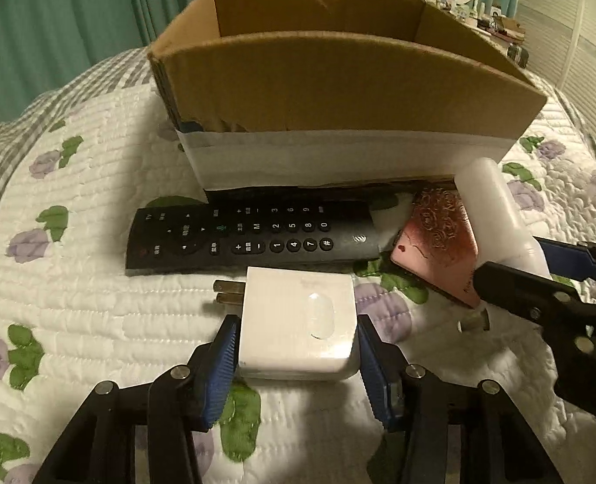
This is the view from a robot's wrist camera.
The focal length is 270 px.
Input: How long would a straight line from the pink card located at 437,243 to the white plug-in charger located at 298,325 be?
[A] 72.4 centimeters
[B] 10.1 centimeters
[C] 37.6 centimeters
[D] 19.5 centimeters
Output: [B] 10.1 centimeters
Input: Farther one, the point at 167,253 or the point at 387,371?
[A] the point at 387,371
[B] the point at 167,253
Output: [B] the point at 167,253
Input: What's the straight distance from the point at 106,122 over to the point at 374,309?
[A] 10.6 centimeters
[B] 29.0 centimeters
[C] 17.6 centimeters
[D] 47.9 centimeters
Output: [B] 29.0 centimeters
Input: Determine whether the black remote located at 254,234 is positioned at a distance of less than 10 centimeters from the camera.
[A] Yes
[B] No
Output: [B] No
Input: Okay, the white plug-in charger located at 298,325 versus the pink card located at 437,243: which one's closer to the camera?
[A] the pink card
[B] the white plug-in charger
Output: [B] the white plug-in charger
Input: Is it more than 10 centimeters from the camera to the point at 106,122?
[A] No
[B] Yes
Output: [B] Yes
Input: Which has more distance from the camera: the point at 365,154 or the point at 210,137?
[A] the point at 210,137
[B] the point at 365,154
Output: [B] the point at 365,154
